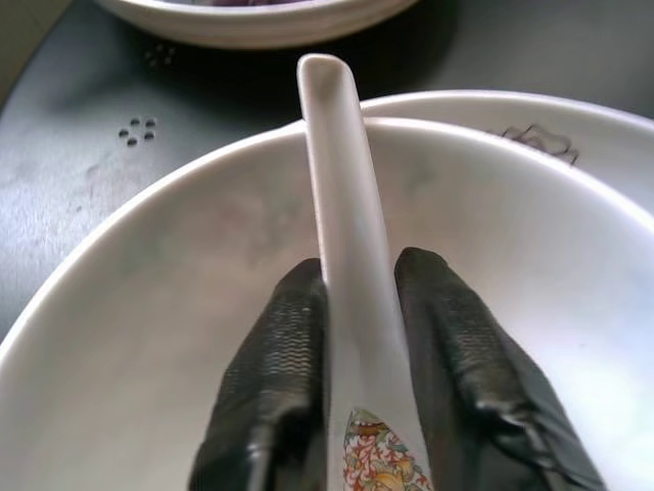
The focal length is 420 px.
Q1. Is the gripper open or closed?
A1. Closed on an object

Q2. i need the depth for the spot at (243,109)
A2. 17.3 centimeters

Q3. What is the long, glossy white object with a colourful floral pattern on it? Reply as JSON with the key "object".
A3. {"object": "spoon"}

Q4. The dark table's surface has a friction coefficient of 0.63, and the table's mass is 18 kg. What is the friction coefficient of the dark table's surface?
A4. 0.63

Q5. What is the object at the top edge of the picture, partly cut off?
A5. It is a white bowl or dish.

